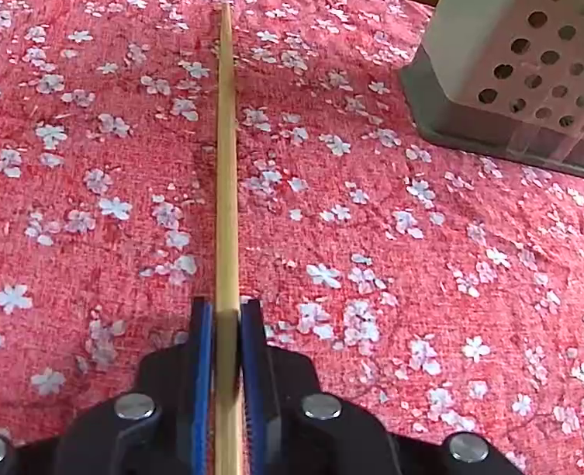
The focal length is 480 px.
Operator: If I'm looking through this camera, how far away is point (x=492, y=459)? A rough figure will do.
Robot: Point (x=492, y=459) sits about 3 inches away.
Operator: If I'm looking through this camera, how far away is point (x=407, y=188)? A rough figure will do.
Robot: Point (x=407, y=188) sits about 7 inches away.
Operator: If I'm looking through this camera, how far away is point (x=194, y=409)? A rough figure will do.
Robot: Point (x=194, y=409) sits about 3 inches away.
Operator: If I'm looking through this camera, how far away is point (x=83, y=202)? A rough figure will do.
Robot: Point (x=83, y=202) sits about 5 inches away.
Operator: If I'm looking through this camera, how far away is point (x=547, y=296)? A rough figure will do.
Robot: Point (x=547, y=296) sits about 7 inches away.
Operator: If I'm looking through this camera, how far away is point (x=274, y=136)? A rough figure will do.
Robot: Point (x=274, y=136) sits about 7 inches away.
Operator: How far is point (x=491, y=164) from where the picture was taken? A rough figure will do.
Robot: Maybe 8 inches.
